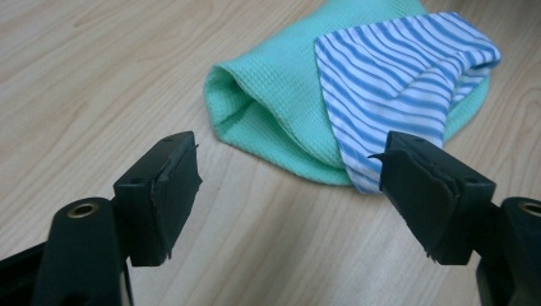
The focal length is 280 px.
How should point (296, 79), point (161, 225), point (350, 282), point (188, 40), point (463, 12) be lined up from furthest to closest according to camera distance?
point (463, 12) > point (188, 40) > point (296, 79) > point (350, 282) > point (161, 225)

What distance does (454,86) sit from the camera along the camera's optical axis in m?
0.162

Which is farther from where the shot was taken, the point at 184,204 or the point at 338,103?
the point at 338,103

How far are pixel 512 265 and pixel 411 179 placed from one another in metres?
0.033

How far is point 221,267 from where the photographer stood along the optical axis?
5.36 inches

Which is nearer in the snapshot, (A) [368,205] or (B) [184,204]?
(B) [184,204]

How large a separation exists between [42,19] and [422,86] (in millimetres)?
268

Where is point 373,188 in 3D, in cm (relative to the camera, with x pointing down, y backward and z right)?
(1.8, -14.5, 5.4)

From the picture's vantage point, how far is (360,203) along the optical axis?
6.03 inches

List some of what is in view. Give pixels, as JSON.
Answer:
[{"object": "green cloth", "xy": [268, 120]}]

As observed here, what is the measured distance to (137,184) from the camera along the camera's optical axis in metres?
0.070

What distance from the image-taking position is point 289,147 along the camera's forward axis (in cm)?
16.1

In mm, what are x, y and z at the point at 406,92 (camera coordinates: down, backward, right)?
(-34, -156, 77)

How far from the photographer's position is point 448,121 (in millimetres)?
174

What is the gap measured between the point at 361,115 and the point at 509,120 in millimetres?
108

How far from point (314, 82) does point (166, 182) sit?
116 millimetres

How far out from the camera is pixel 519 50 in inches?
8.34

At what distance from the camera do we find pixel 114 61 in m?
0.190
